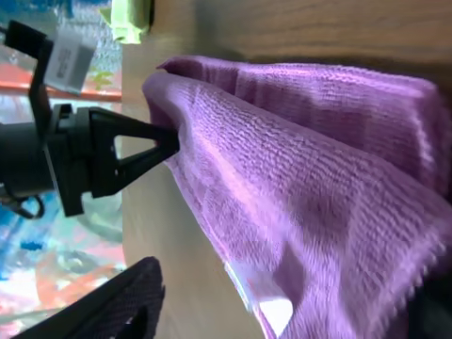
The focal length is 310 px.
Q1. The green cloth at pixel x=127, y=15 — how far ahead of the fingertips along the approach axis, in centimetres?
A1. The forward offset of the green cloth at pixel x=127, y=15 from the gripper's fingertips along the gripper's axis is 38.4 cm.

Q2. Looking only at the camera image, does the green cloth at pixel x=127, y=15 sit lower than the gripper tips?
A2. No.

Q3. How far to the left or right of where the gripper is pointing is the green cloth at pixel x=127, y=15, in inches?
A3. Measured sideways from the fingers, the position of the green cloth at pixel x=127, y=15 is 7.7 in to the left.

